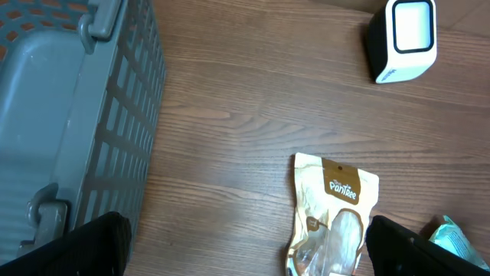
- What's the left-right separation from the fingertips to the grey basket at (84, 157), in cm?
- Left by 9.5 centimeters
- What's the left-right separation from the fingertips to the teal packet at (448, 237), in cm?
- Right by 31.4 centimeters
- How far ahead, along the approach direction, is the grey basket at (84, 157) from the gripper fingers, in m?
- Approximately 0.056 meters
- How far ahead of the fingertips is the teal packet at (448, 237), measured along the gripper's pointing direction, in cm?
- Approximately 20.6 centimeters
